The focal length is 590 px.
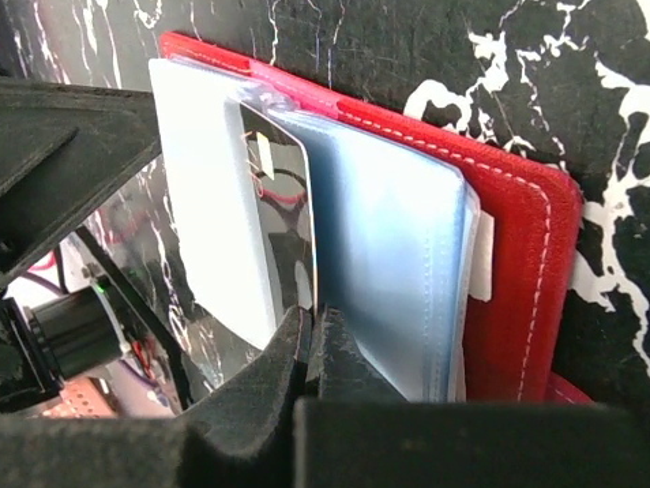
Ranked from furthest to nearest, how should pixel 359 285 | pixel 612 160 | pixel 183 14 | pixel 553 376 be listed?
pixel 183 14
pixel 359 285
pixel 553 376
pixel 612 160

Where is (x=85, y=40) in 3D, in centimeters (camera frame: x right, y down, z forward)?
(-11.4, -9.7, 28.4)

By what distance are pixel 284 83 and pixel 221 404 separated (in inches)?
3.51

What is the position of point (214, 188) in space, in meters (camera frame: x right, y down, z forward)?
(-0.034, -0.017, 0.183)

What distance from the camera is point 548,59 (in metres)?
0.087

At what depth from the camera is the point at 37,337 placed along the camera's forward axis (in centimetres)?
42.2

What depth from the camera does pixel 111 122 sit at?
200 millimetres

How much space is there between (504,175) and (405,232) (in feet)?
0.092

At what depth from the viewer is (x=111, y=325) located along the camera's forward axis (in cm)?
44.3

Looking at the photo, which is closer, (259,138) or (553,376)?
(553,376)

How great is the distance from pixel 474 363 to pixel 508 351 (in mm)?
13

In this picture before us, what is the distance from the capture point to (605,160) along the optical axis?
8.6 cm

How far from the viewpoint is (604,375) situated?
10.1 centimetres

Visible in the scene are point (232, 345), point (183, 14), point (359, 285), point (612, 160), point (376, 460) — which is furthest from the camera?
point (232, 345)

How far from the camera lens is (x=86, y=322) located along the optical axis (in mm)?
435

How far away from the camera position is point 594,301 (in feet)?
0.317

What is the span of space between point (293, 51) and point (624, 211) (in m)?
0.088

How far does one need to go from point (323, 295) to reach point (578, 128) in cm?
8.2

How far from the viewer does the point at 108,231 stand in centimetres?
42.2

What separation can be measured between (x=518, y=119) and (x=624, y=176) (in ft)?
0.065

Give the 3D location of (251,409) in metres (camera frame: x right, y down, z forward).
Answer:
(-0.010, 0.023, 0.081)

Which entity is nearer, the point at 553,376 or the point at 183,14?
the point at 553,376

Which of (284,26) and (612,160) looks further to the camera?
(284,26)
